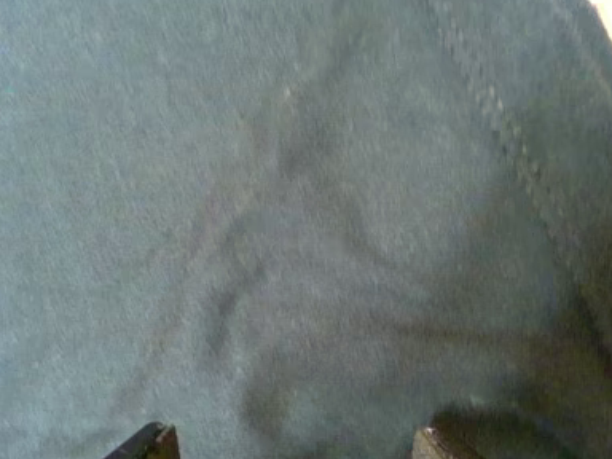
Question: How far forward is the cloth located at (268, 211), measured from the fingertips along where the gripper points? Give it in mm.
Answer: 44mm

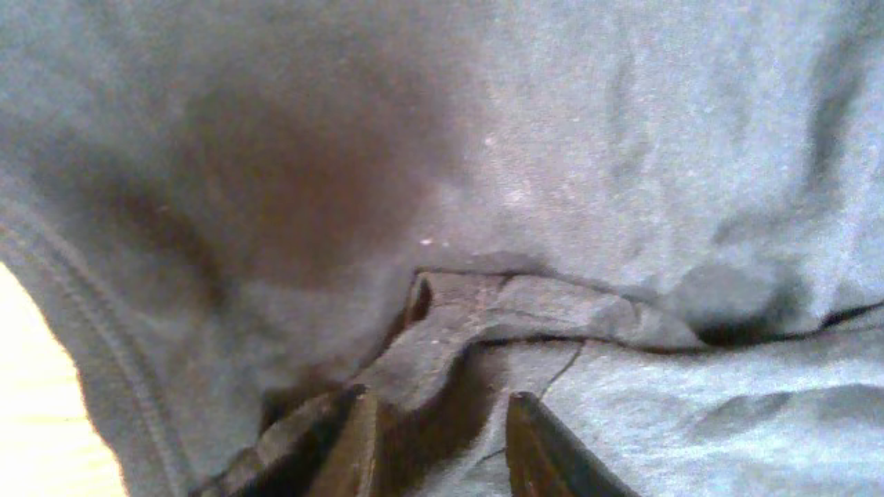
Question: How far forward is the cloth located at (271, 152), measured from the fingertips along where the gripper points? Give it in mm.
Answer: 40mm

